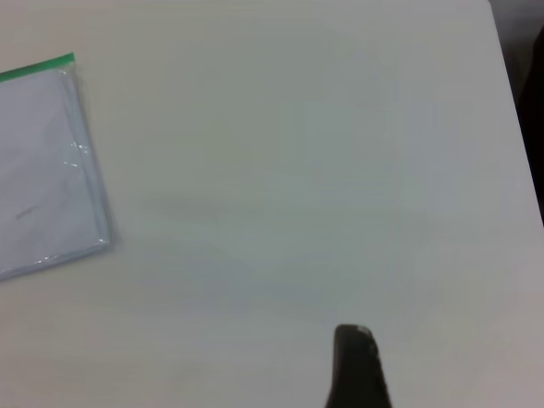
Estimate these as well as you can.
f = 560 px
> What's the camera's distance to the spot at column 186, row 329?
0.460 m
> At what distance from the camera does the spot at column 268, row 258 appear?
0.499 m
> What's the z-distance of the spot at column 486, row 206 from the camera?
0.550 m
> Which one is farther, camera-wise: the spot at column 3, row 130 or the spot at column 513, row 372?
the spot at column 3, row 130
